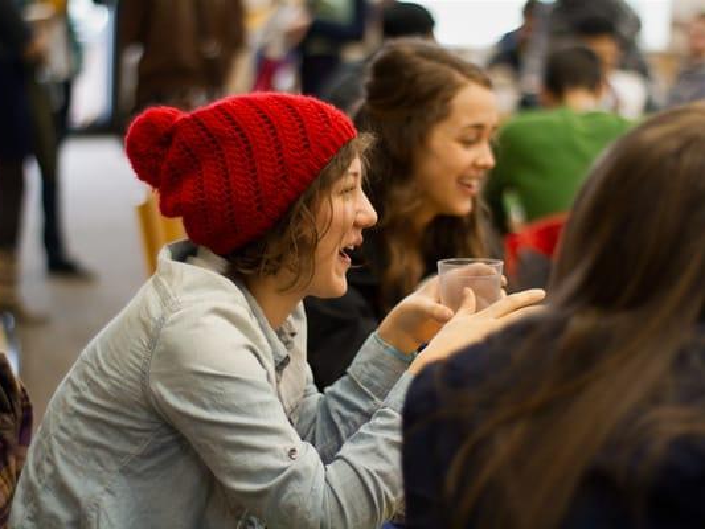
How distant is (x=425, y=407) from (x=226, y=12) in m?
4.34

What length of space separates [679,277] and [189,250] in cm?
90

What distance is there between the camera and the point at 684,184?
1027mm

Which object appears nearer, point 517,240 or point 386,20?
point 517,240

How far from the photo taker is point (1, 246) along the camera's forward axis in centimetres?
465

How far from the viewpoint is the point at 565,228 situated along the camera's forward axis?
1130 millimetres

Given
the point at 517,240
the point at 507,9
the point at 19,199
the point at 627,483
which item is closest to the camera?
the point at 627,483

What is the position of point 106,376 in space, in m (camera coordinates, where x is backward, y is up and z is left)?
(-1.61, -0.15, 0.33)

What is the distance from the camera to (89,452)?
5.31 ft

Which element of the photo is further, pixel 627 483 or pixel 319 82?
pixel 319 82

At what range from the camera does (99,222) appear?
7.22 meters

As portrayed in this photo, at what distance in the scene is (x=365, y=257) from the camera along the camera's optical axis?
7.84 feet

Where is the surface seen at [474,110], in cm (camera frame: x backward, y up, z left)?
(-251, 32, -25)

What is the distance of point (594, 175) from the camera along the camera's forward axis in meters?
1.10

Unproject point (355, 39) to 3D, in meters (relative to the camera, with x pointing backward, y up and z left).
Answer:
(-5.63, 1.05, -0.01)

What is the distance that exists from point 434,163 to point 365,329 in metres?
0.44

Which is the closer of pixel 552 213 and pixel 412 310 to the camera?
pixel 412 310

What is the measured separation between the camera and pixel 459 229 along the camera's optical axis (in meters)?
2.56

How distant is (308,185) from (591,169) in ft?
1.99

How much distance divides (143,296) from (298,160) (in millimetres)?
276

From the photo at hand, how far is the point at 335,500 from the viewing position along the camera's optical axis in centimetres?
150

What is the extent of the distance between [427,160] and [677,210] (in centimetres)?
147

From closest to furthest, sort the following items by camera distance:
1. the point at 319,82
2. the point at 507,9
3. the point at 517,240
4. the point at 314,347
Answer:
the point at 314,347 → the point at 517,240 → the point at 319,82 → the point at 507,9
